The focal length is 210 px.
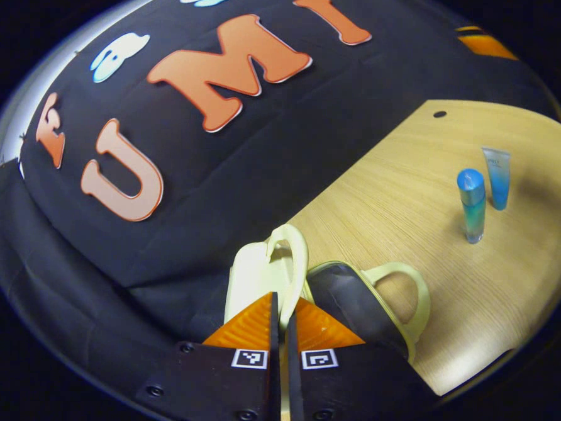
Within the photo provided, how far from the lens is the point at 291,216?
2.293 feet

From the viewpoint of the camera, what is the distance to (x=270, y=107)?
0.486 m

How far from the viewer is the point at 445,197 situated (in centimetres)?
32.0

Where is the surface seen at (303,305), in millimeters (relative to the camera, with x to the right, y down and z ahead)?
(15, 73, 122)

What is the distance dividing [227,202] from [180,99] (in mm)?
383

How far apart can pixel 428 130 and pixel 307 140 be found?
0.421 meters

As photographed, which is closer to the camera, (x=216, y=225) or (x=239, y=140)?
(x=239, y=140)

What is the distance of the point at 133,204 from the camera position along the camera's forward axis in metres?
0.538

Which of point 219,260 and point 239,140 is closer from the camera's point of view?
point 239,140

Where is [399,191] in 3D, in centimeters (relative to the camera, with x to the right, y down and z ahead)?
(29.9, -5.4, 44.3)

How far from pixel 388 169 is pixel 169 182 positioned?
654 mm

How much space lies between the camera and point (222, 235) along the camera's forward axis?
0.671m

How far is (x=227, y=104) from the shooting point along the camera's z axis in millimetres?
451

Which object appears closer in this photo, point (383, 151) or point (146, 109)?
point (146, 109)

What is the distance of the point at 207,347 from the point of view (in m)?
0.064

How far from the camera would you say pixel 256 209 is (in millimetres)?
648

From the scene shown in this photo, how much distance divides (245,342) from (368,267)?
1.166 feet
